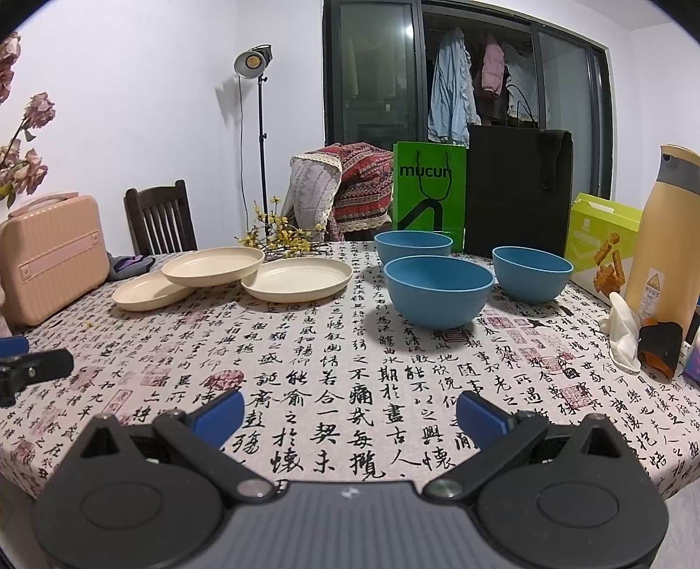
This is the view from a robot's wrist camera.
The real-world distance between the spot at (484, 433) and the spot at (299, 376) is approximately 266 millimetres.
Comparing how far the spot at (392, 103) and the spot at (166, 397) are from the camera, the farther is the spot at (392, 103).
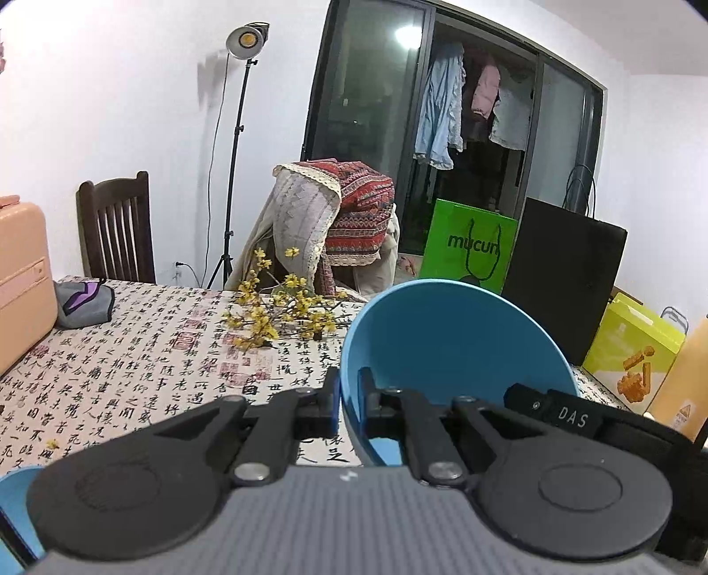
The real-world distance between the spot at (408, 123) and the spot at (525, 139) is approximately 1482 millimetres.
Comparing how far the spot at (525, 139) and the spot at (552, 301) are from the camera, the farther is the spot at (525, 139).
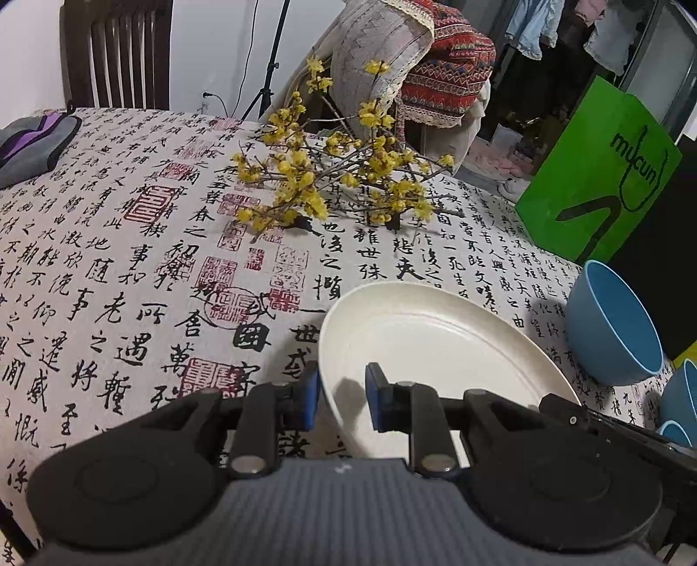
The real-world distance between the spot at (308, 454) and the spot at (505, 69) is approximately 3167 millimetres.
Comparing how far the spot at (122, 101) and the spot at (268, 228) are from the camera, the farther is the spot at (122, 101).
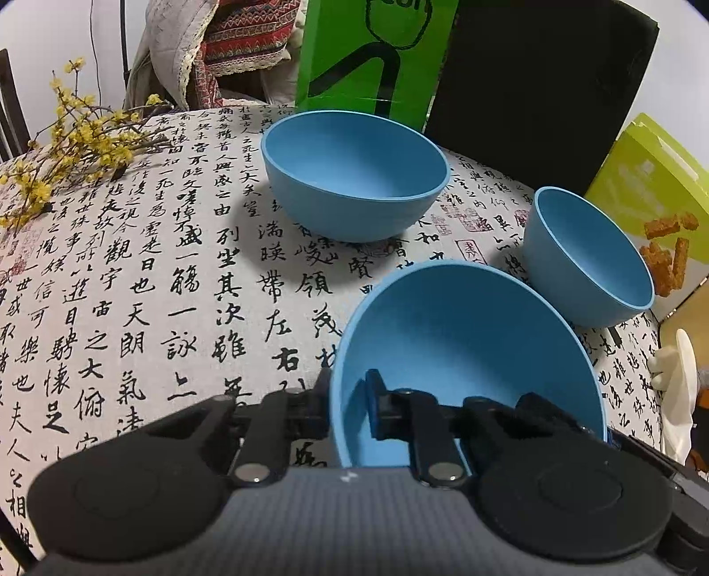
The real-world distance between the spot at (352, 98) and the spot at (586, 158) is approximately 340 millimetres.
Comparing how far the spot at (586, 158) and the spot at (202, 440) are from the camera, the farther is the spot at (586, 158).
